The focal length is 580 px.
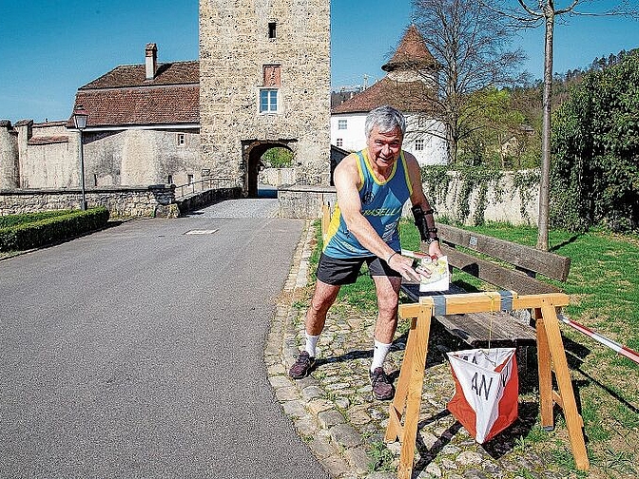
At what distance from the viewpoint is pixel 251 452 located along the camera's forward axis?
364cm

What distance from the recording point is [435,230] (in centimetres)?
438

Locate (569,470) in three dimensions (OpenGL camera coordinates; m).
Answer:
(1.41, -1.31, -3.30)

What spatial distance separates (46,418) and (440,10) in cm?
2633

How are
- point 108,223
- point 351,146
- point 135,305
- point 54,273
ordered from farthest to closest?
point 351,146, point 108,223, point 54,273, point 135,305

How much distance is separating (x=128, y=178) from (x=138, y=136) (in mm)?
2613

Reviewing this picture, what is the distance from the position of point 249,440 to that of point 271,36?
32.3m

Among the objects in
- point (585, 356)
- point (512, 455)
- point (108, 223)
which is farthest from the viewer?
point (108, 223)

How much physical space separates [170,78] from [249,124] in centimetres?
684

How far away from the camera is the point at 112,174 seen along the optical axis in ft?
116

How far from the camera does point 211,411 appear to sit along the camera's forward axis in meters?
4.26

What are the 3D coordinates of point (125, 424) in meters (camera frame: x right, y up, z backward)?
(-1.36, -1.30, -4.04)

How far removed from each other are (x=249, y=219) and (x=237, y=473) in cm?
1764

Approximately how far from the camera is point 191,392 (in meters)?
4.62

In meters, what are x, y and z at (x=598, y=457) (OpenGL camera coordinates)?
(1.63, -1.28, -3.43)

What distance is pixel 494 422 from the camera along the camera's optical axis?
130 inches

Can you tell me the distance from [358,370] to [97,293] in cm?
499

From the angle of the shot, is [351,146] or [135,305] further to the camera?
[351,146]

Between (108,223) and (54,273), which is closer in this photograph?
(54,273)

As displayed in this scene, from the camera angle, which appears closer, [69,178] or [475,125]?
[475,125]

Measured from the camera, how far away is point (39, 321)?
6.87 m

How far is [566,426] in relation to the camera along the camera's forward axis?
3.76 meters

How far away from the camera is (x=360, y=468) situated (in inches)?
134
